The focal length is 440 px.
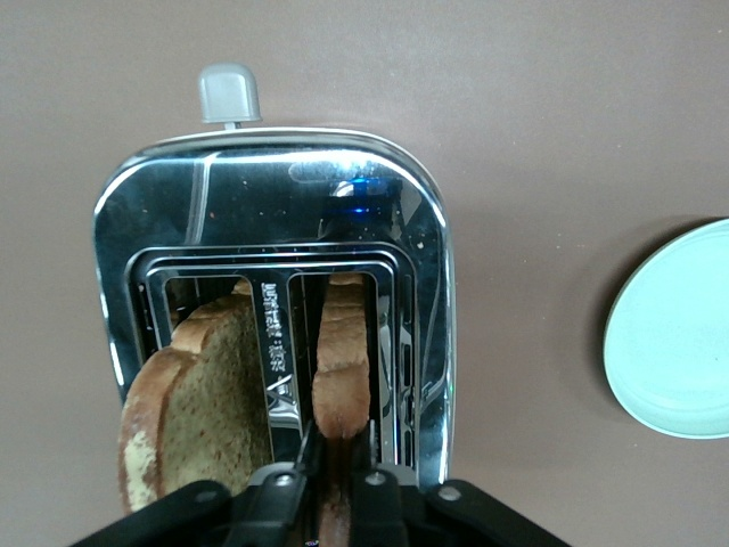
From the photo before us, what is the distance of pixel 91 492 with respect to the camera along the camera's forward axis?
1.461ft

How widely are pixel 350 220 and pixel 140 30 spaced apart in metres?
0.27

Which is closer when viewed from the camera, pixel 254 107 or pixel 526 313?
pixel 254 107

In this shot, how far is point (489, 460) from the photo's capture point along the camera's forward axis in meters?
0.43

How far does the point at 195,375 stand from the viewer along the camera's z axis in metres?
0.17

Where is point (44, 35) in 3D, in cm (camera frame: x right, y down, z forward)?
(-23.4, -17.5, 31.8)

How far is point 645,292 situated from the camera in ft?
1.19

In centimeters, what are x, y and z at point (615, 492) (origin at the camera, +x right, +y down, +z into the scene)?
(24.7, 21.4, 43.6)

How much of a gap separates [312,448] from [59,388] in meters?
0.39

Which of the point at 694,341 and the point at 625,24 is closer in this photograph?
the point at 625,24

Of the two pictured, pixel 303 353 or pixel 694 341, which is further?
pixel 694 341

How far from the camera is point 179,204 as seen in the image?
0.17 metres

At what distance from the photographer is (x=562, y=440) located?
418 millimetres

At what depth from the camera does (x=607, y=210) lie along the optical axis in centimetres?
35.0

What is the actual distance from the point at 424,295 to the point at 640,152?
0.864 feet

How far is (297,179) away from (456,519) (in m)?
0.12

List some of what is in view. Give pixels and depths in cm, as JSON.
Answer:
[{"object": "chrome-topped beige toaster", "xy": [273, 227], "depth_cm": 17.2}]

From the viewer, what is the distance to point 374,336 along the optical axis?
0.635ft
